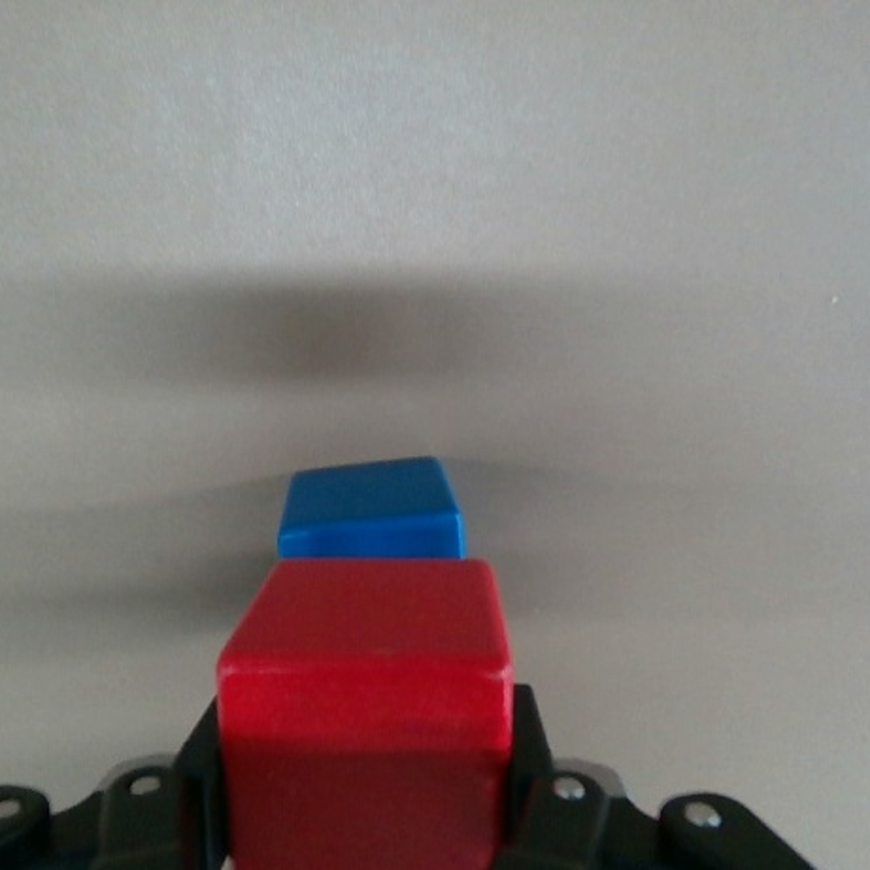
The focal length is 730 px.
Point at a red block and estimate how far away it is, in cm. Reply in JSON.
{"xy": [368, 669], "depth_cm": 12.5}
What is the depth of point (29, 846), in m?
0.10
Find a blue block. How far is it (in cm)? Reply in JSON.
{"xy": [393, 508], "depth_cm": 20.6}
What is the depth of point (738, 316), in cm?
23.7
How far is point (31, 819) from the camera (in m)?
0.11
